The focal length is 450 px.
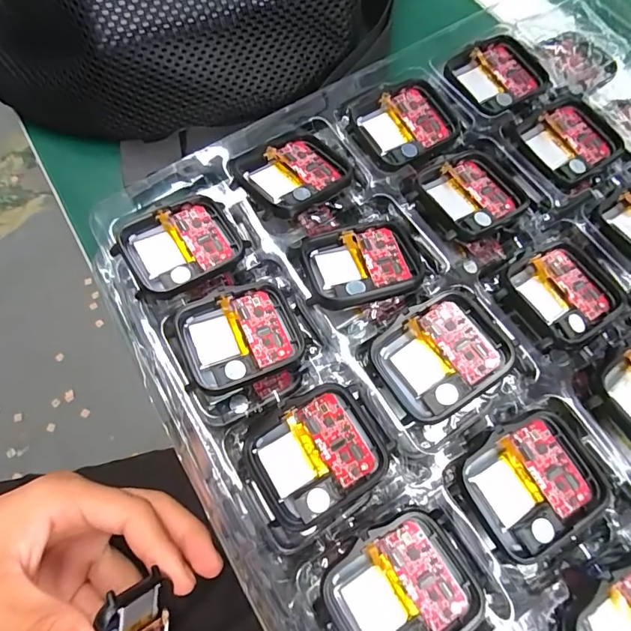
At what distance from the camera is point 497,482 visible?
15.0cm

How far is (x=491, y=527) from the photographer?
146 mm

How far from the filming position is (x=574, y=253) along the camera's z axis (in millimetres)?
180

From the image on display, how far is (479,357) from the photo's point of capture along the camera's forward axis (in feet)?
0.52

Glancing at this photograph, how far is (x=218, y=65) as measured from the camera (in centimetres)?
24.2

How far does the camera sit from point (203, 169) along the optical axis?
0.634 feet

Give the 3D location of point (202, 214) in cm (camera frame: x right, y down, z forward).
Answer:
(-4.8, -4.3, 18.9)

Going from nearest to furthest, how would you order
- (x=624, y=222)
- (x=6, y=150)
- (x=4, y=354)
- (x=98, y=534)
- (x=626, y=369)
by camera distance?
(x=626, y=369) → (x=624, y=222) → (x=98, y=534) → (x=4, y=354) → (x=6, y=150)

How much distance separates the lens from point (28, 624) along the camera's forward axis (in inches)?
7.05

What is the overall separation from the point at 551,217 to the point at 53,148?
0.891ft

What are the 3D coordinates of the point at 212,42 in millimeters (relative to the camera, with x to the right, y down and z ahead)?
(-55, -145, 235)

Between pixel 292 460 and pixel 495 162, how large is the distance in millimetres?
153

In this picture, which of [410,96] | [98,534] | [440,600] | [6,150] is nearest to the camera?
[440,600]

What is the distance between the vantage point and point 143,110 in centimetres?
24.5

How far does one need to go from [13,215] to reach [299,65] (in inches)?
42.55

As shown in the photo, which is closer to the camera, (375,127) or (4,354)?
(375,127)

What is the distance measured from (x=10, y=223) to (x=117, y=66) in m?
1.04

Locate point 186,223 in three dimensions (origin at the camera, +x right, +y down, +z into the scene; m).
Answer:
(-0.054, -0.038, 0.185)

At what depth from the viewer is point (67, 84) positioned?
0.780 feet

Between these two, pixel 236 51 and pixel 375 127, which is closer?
pixel 375 127

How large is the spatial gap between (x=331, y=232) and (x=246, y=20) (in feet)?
0.45

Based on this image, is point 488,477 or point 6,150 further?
point 6,150

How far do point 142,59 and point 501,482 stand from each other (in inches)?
10.00
